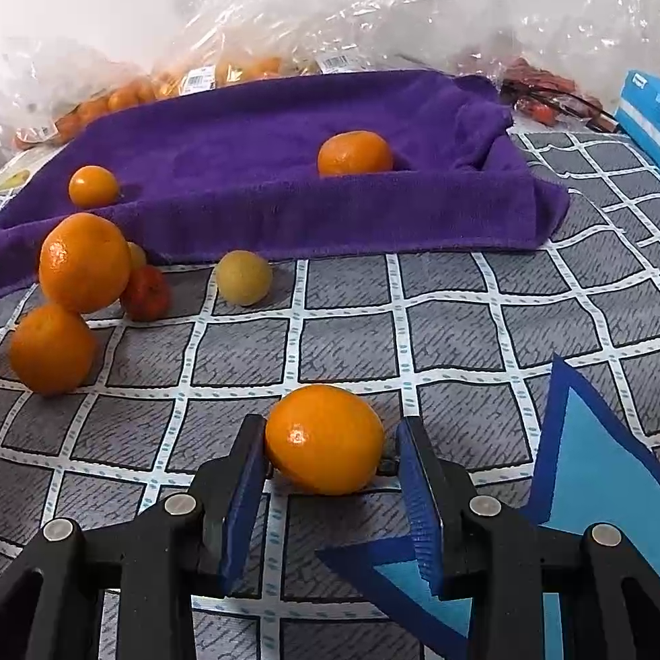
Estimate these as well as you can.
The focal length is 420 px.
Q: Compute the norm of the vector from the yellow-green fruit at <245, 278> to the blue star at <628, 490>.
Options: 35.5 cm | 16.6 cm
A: 16.6 cm
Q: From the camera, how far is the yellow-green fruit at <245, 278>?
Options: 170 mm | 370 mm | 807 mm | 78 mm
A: 170 mm
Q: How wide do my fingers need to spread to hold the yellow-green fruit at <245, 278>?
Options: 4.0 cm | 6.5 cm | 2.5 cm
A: 2.5 cm
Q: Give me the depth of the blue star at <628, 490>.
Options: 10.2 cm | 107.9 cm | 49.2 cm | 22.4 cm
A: 10.2 cm
